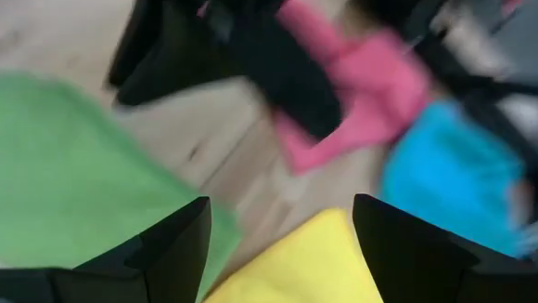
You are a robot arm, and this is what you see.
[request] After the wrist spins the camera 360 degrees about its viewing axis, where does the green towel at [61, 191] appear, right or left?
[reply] left
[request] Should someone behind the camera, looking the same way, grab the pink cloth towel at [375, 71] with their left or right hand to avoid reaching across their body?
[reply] right
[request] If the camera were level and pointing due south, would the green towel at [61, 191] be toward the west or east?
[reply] east
